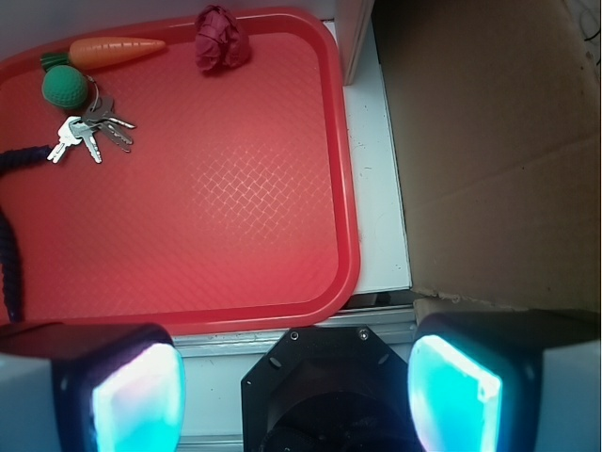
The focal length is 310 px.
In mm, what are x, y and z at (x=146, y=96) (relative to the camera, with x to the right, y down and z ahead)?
(-138, -132, 299)

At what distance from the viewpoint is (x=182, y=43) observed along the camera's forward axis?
0.302 m

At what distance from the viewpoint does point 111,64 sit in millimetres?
300

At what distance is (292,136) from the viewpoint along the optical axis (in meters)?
0.296

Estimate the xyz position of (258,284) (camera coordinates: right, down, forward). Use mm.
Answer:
(-25, 50, 284)

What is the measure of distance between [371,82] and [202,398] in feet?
1.118

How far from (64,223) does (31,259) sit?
0.162ft

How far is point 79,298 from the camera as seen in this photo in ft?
0.930

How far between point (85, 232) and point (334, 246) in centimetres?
23.7

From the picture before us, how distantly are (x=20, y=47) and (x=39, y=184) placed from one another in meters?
0.153

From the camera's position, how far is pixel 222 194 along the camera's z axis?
29.1 cm

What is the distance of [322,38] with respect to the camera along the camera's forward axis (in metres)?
0.285

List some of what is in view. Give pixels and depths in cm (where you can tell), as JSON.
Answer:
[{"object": "dark red wrinkly ball", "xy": [220, 40], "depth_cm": 27.4}, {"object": "cardboard wall", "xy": [499, 142]}, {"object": "dark blue rope", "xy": [10, 244]}, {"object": "green ball", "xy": [65, 87], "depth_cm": 28.2}, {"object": "orange tray", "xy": [236, 189], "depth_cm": 29.2}, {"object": "orange toy carrot", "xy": [112, 50], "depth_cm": 29.0}]

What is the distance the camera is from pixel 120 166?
0.293 meters

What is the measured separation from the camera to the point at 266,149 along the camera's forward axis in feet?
0.967
